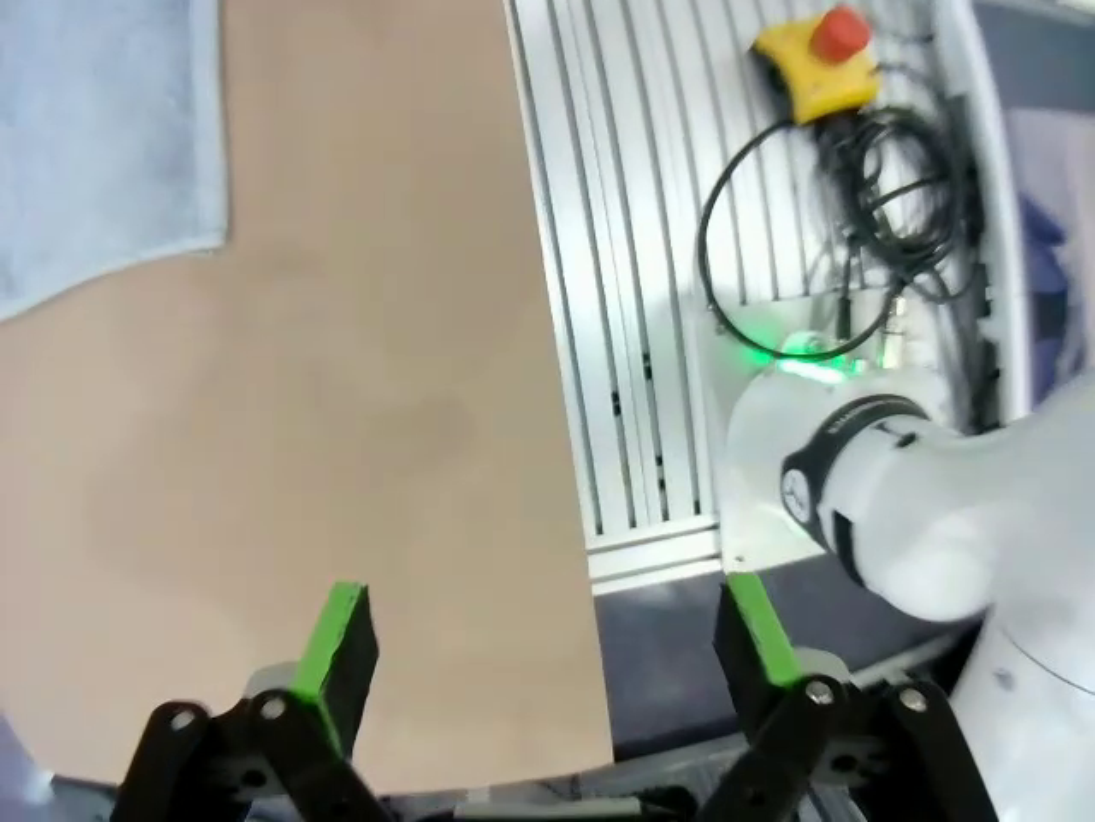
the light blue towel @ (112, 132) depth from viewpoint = 290 mm
